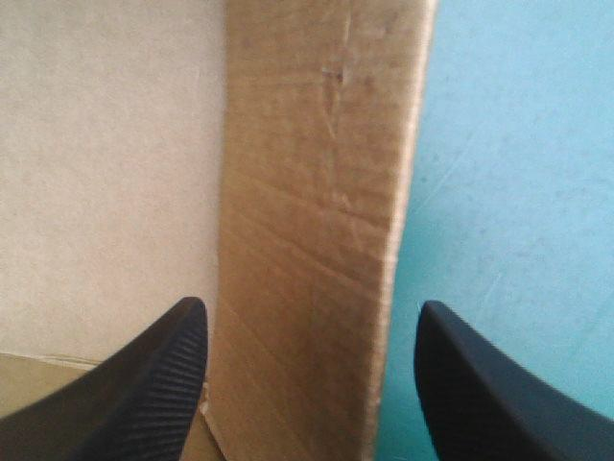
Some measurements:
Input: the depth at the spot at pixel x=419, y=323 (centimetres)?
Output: 11.7 cm
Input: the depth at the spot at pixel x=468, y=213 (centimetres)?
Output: 19.0 cm
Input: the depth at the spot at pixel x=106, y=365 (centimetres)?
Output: 8.5 cm
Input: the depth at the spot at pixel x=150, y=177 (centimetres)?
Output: 20.1 cm
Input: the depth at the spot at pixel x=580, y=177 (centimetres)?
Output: 18.4 cm
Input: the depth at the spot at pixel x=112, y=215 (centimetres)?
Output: 20.4 cm
